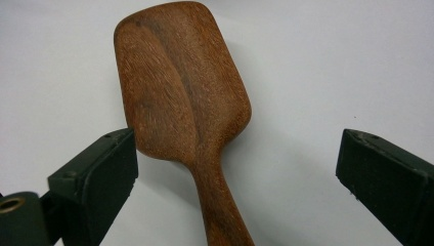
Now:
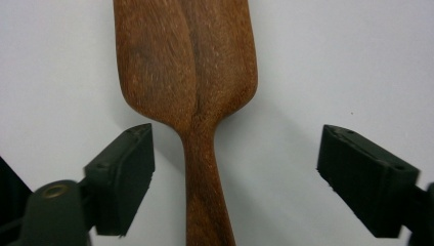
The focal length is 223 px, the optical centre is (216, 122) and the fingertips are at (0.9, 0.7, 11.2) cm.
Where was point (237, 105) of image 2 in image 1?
[236, 128]
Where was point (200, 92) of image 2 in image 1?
[198, 124]
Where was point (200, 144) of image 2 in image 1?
[208, 171]
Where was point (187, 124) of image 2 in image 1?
[193, 155]
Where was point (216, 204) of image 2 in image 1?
[236, 229]
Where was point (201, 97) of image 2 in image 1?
[200, 128]
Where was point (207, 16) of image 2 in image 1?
[193, 63]
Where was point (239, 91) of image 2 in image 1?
[234, 116]
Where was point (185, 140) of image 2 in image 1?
[194, 171]
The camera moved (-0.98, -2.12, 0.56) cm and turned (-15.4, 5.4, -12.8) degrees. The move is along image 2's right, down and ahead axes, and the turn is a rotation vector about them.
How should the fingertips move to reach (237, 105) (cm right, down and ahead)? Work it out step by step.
Match in image 1: (236, 128)
Lens distortion: small
With the camera's turn undone = (236, 128) rotated by (15.4, -5.4, 12.8) degrees = (220, 70)
Parallax in y = 70 - 105 = -35 px
Pixels from centre = 70 - 122 = -52 px
Depth = (focal length · move down - pixels from centre · move ahead) / parallax = (223 · (-2.12) - (-52) · 0.56) / (-35) = (-472.76 - (-29.12)) / (-35) = -443.64 / (-35) = 12.7 cm
Right of the camera = (x - centre x) · depth / focal length = (237 - 216) · 12.7 / 223 = 1.2 cm
Down from the camera = (y - centre y) · depth / focal length = (105 - 122) · 12.7 / 223 = -1.0 cm
Offset = (right, down, depth) - fingertips = (1.2, -1.0, 12.7) - (0.9, 0.7, 11.2) = (0.3, -1.7, 1.5) cm
Would the fingertips close on that exact spot? no
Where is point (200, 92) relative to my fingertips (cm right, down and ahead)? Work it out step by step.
Match in image 1: (198, 124)
Lens distortion: small
With the camera's turn undone = (198, 124) rotated by (15.4, -5.4, 12.8) degrees = (183, 56)
Parallax in y = 56 - 92 = -36 px
Pixels from centre = 56 - 122 = -66 px
Depth = (focal length · move down - pixels from centre · move ahead) / parallax = (223 · (-2.12) - (-66) · 0.56) / (-36) = (-472.76 - (-36.96)) / (-36) = -435.8 / (-36) = 12.1 cm
Right of the camera = (x - centre x) · depth / focal length = (200 - 216) · 12.1 / 223 = -0.9 cm
Down from the camera = (y - centre y) · depth / focal length = (92 - 122) · 12.1 / 223 = -1.6 cm
Offset = (right, down, depth) - fingertips = (-0.9, -1.6, 12.1) - (0.9, 0.7, 11.2) = (-1.8, -2.3, 0.9) cm
Would the fingertips close on that exact spot? no
